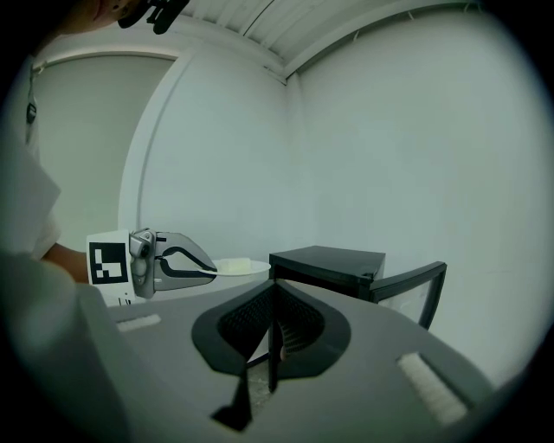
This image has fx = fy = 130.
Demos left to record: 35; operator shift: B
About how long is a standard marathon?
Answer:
About 42 kilometres
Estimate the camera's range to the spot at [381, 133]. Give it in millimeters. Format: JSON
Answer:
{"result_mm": 524}
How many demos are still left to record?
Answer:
There are 35 demos left to record.
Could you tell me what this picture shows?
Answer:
A wide-angle view from a gripper in a plain, pale-walled room shows a second gripper with a black-and-white marker, a black box-like object with its door open, and part of a person at the left.
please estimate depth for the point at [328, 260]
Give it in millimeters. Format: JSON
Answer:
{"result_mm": 447}
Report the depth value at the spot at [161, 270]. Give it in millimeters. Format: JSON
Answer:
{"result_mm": 155}
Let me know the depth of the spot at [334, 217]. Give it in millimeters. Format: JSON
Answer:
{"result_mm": 748}
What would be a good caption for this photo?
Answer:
Two grippers at work near an open black box in a white room.
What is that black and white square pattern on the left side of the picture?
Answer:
It's a printed square marker attached to the other gripper.
